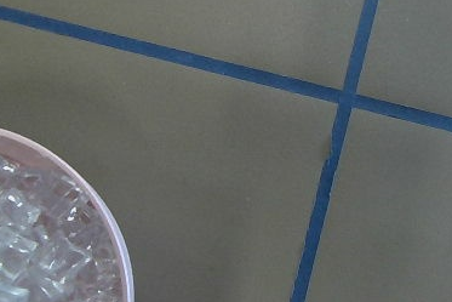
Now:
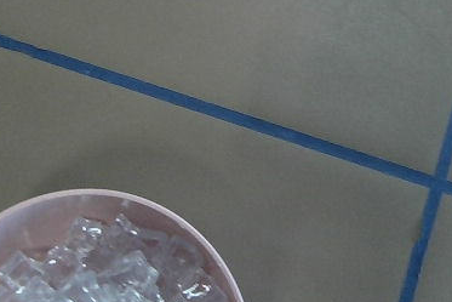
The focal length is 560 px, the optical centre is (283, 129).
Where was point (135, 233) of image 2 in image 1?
[11, 171]
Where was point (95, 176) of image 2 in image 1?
out of view
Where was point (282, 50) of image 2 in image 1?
out of view
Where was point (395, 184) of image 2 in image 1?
[302, 103]
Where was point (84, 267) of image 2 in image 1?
out of view
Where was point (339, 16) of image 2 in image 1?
out of view
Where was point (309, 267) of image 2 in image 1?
[214, 196]
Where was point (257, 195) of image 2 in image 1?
[155, 125]
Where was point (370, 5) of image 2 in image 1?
out of view
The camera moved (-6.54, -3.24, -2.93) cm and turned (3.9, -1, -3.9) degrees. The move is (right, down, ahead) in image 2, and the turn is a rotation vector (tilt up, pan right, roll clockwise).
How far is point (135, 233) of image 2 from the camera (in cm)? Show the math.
Same point in image 1: (11, 171)
Lens distortion: small
Corrected for the turn = (11, 171) rotated by (-3.9, 1, 3.9) degrees = (18, 191)
Parallax in x = 18 − 135 = -117 px
Pixels from centre = 18 − 283 = -265 px
Depth = (focal length × move right − pixels from centre × move ahead) / parallax = (560 × (-6.54) − (-265) × (-2.93)) / (-117) = (-3662.4 − 776.45) / (-117) = -4438.85 / (-117) = 37.9 cm
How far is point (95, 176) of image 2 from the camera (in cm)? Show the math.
Same point in image 1: out of view, so can't triangulate
Depth ≈ 43.5 cm
